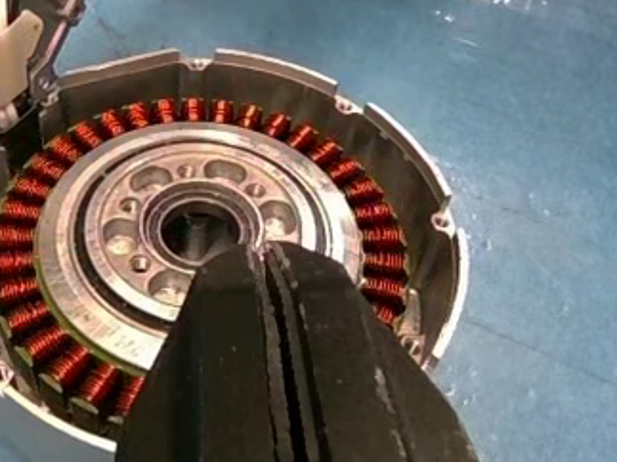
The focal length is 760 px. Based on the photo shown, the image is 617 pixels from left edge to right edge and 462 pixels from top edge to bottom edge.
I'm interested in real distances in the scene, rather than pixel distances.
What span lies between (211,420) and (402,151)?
3.83 inches

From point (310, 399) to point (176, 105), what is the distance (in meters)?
0.105

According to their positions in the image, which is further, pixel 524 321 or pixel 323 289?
pixel 524 321

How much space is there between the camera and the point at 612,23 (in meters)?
0.254

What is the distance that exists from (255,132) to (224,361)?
91 mm

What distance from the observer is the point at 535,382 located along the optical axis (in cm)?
16.4

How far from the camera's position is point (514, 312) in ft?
0.571

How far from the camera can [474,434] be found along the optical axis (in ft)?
0.506

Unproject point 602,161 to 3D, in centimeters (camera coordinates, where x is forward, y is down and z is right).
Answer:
(21.0, -1.9, 7.6)

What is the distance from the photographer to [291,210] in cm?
14.2

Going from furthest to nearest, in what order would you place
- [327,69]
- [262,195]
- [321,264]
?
[327,69]
[262,195]
[321,264]

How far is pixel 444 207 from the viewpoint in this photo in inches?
5.73

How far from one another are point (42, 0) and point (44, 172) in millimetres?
35

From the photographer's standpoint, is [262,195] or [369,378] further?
[262,195]

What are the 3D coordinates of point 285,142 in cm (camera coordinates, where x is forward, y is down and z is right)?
(15.6, -1.8, -0.5)

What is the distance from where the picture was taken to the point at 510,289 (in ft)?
0.584

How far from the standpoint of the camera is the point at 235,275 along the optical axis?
0.289ft

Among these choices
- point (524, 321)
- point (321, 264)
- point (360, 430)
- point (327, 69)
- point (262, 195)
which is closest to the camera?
point (360, 430)

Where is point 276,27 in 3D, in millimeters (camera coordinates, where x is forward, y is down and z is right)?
(223, -61, -10)

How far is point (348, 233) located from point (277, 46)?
94mm

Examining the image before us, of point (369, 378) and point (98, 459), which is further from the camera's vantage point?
point (98, 459)

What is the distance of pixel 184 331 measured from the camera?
0.078m
